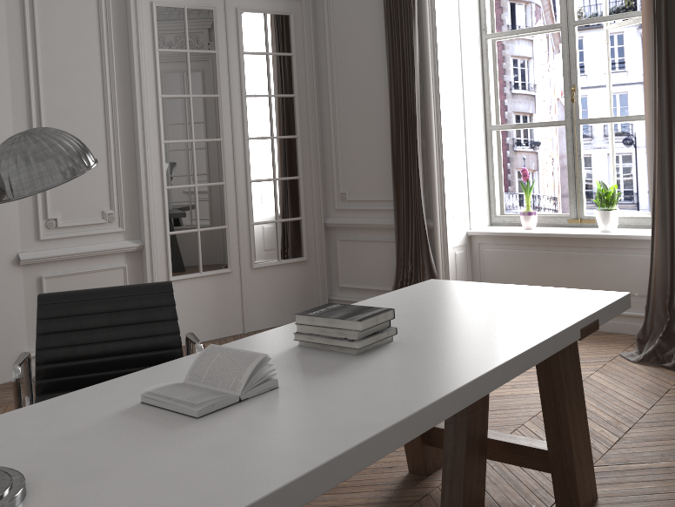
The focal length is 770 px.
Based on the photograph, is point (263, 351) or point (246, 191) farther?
point (246, 191)

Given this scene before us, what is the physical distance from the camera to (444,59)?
5.69 m

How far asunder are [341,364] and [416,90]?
3.74m

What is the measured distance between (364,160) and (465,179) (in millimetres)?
823

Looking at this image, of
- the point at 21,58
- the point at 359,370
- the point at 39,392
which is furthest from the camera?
the point at 21,58

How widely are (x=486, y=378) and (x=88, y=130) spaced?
3.95m

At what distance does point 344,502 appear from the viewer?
3115 mm

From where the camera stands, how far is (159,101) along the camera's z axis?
5.46 m

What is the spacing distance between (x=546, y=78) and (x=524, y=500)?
648 centimetres

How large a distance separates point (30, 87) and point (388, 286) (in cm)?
304

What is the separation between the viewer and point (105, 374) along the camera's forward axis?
2747 millimetres

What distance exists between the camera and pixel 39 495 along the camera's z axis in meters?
1.49

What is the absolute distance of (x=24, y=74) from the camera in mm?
4951

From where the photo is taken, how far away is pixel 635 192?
8345 mm

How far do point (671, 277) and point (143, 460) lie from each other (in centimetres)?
388

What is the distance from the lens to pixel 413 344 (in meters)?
2.45

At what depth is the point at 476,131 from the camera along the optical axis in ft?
19.9

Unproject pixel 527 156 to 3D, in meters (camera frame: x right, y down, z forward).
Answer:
(2.19, -1.12, 8.84)

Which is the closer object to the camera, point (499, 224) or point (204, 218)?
point (204, 218)

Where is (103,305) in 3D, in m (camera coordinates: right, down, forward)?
(-0.83, 0.18, 2.75)

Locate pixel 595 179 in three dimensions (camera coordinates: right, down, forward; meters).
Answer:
(2.86, -0.83, 8.54)

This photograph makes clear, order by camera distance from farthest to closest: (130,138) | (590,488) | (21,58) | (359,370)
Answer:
(130,138) → (21,58) → (590,488) → (359,370)
